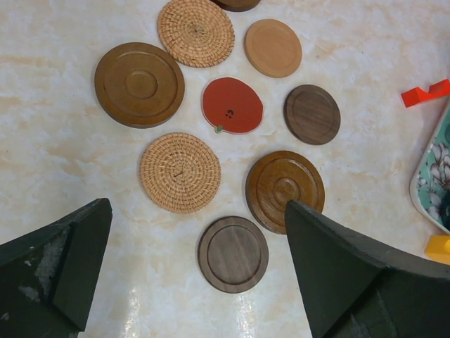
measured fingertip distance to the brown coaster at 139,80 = 26.9 cm
